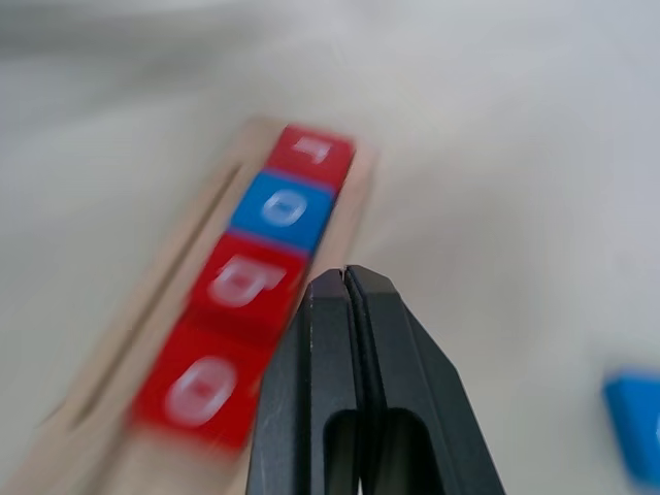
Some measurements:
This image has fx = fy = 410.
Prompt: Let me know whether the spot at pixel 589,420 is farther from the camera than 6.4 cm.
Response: yep

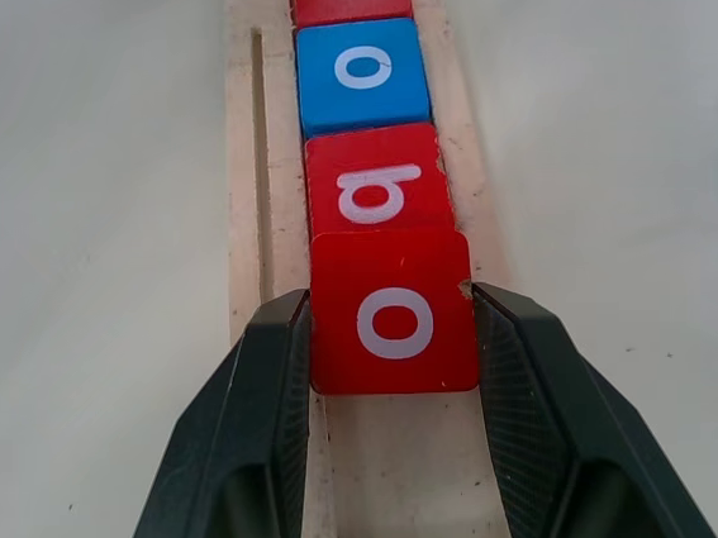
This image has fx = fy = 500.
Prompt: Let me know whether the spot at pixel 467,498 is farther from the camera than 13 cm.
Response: nope

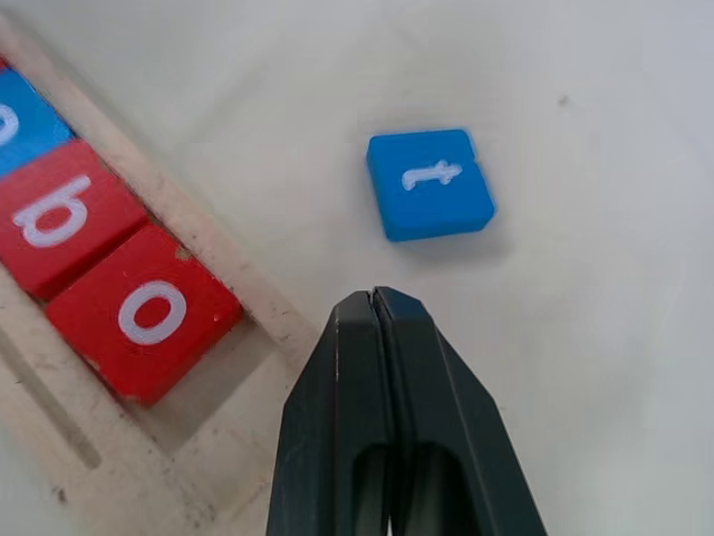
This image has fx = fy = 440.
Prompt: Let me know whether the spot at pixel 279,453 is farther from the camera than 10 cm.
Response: nope

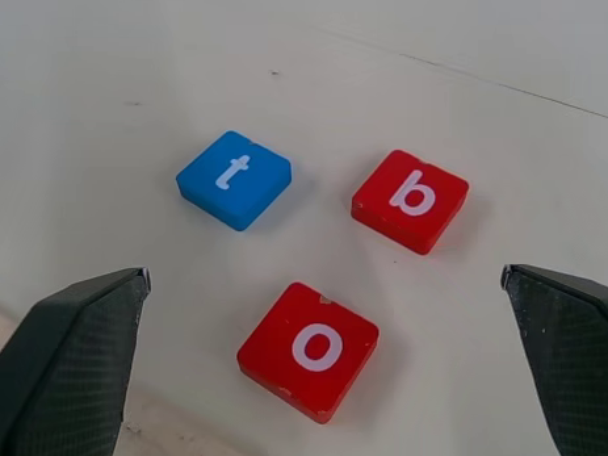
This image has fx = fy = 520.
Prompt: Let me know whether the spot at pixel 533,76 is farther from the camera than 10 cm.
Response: yep

